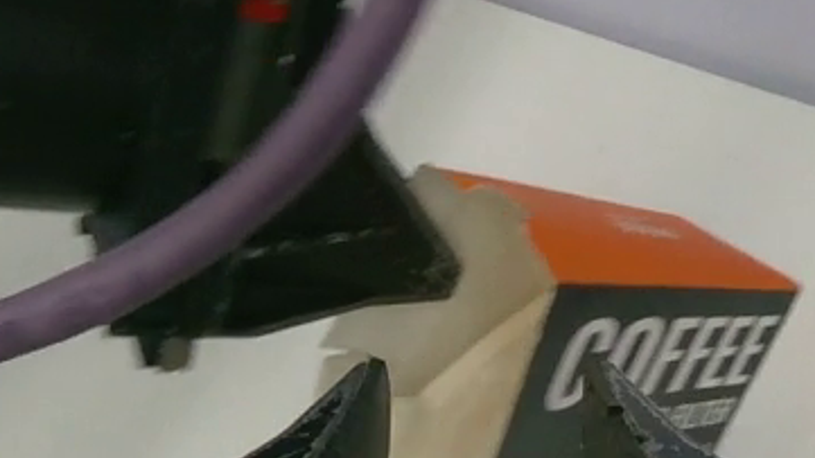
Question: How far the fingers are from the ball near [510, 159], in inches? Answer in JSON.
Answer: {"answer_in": null}

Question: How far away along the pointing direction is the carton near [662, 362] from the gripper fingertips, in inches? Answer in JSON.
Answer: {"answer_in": 2.4}

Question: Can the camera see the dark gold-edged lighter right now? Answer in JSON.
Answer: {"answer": false}

